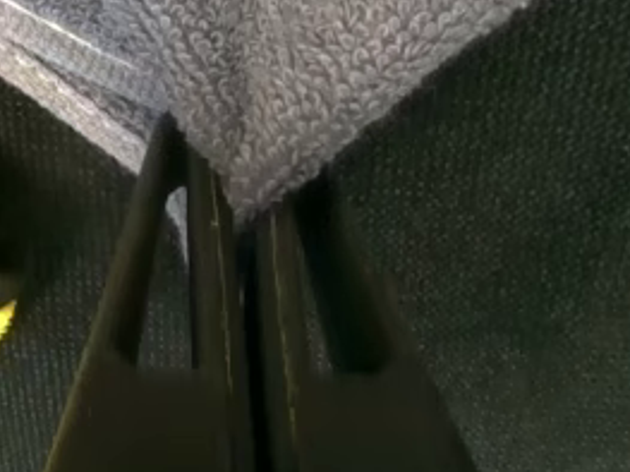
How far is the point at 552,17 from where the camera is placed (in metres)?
0.12

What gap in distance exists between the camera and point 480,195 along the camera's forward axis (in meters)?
0.13

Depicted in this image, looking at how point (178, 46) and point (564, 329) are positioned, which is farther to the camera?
point (564, 329)

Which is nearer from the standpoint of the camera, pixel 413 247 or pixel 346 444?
pixel 346 444

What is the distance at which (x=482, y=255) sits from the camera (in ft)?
0.42

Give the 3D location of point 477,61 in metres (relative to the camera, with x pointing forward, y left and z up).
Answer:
(0.120, -0.023, 0.026)

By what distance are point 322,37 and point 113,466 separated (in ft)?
0.23

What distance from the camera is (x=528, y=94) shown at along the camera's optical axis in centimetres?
12.0

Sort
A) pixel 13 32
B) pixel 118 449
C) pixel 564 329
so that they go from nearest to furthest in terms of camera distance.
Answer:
pixel 118 449 → pixel 13 32 → pixel 564 329

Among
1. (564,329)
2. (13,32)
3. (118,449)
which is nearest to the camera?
(118,449)

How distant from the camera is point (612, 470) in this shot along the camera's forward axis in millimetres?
150

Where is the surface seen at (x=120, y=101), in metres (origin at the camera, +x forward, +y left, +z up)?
(0.115, 0.030, 0.021)

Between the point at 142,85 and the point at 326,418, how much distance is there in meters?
0.06

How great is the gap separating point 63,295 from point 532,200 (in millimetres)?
76

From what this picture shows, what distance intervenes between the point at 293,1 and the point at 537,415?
0.268 ft

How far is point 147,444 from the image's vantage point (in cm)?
7.8

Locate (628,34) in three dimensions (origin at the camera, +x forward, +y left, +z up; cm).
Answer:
(11.7, -4.3, 2.8)

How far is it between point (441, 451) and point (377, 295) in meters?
0.02

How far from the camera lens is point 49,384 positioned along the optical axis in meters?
0.13

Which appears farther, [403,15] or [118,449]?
[403,15]

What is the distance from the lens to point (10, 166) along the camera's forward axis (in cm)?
11.7

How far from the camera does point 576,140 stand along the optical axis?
0.12 meters
